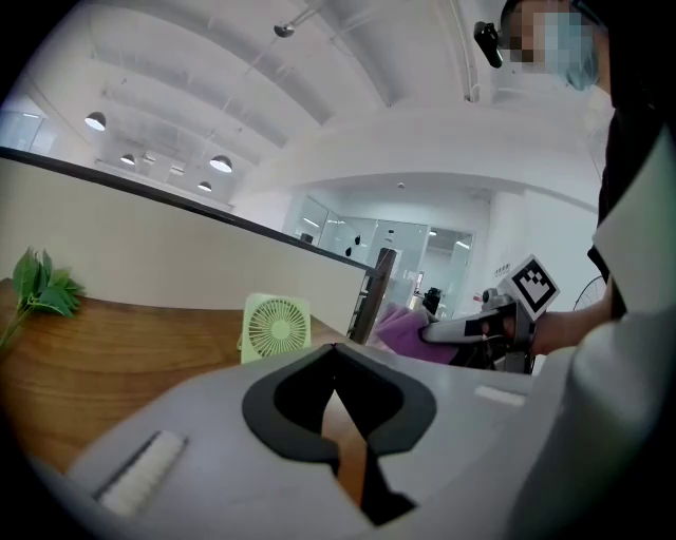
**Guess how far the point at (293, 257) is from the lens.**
The point at (293, 257) sits about 59.1 cm away.

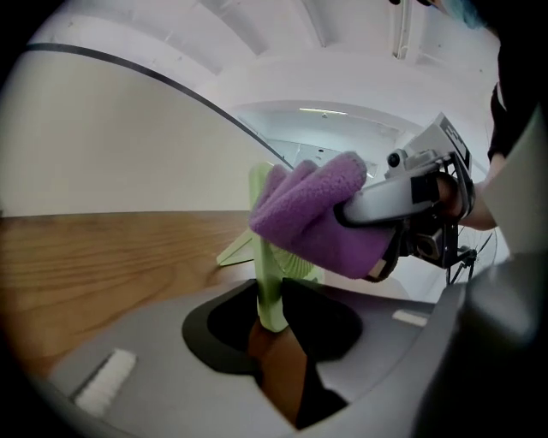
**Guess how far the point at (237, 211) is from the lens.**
The point at (237, 211) sits about 43.6 cm away.

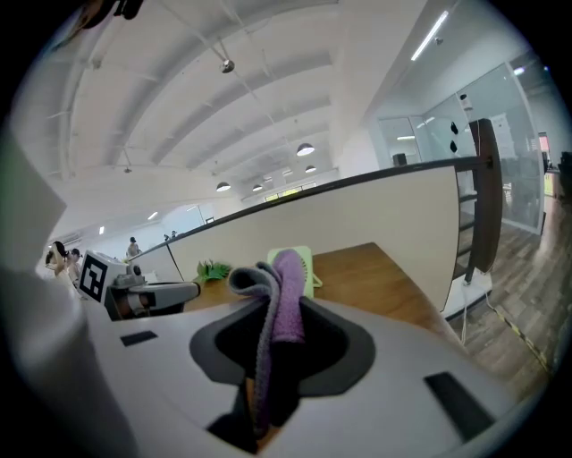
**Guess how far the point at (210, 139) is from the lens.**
The point at (210, 139) sits about 331.8 cm away.

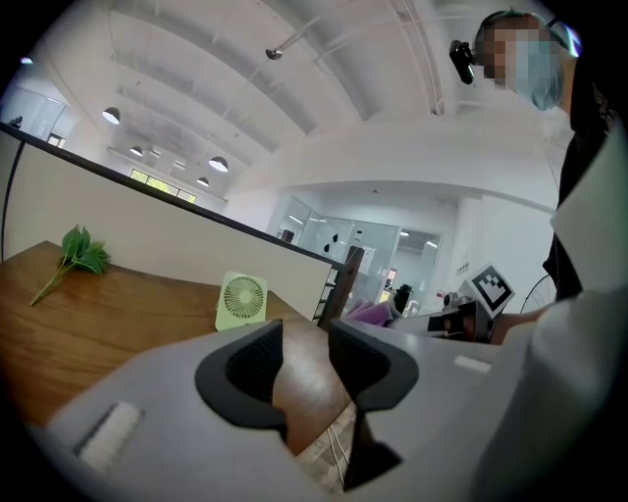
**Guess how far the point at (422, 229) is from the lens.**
The point at (422, 229) sits about 287.4 cm away.

